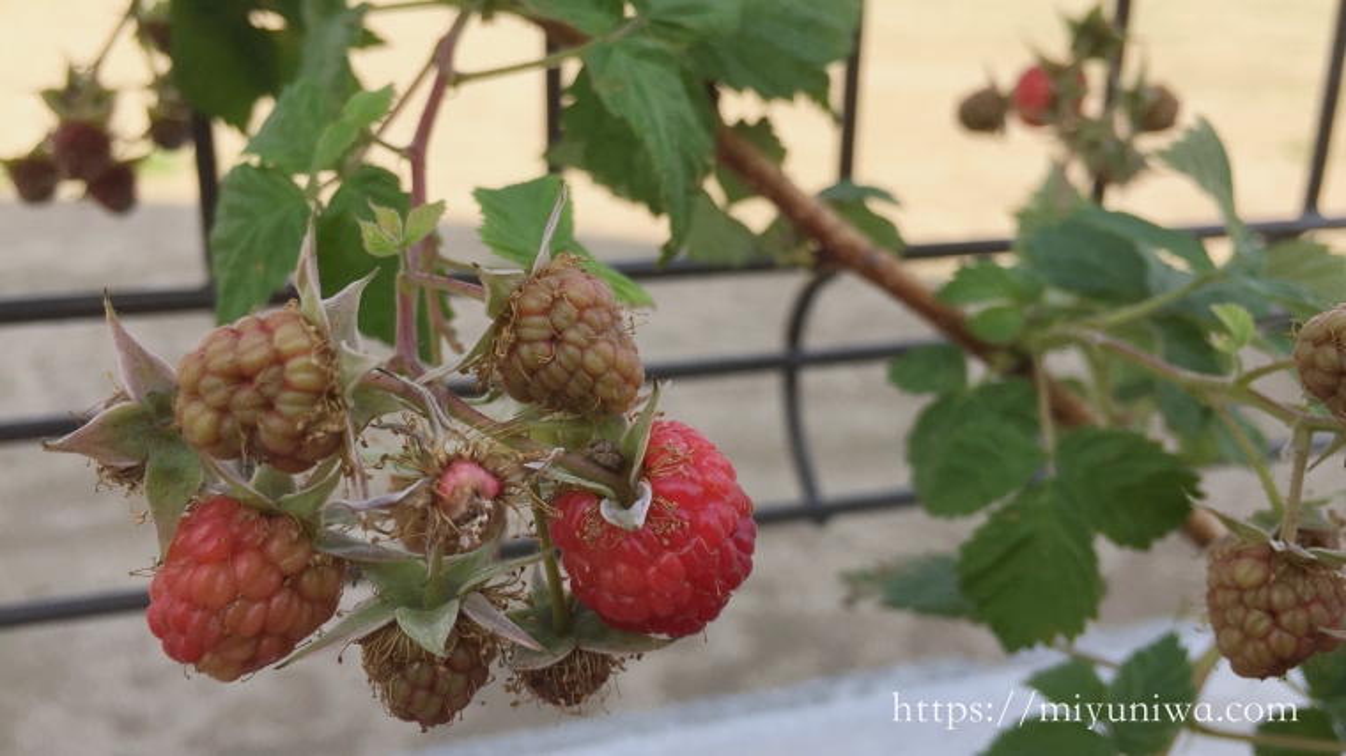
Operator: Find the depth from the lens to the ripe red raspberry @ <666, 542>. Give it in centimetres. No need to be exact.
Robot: 15
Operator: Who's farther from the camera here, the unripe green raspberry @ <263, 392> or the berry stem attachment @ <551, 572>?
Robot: berry stem attachment
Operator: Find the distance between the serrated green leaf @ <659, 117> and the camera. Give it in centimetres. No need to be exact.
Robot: 20
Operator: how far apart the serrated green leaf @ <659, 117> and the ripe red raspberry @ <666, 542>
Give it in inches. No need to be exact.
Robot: 3
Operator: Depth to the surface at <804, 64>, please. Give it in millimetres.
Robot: 245
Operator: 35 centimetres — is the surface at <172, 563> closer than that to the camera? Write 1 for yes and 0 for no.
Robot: 1
